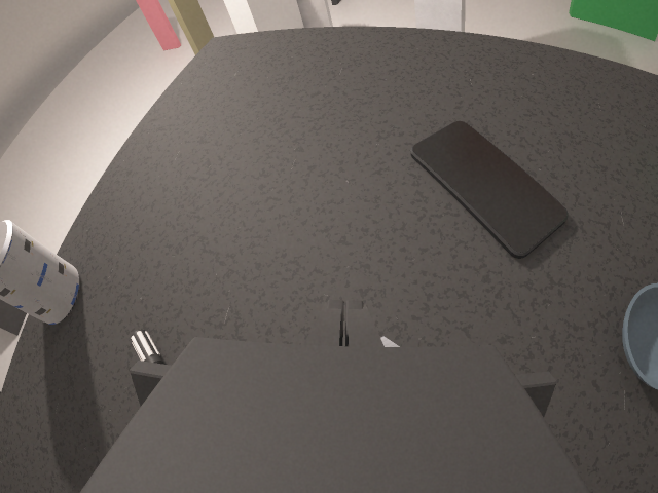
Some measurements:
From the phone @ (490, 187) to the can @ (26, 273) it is 43.3 cm.
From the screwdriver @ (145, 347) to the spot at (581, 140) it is 45.2 cm.
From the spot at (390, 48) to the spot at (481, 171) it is 24.0 cm.
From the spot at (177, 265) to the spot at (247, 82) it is 27.0 cm.
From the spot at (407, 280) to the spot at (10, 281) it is 35.9 cm.
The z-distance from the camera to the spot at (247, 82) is 44.6 cm.
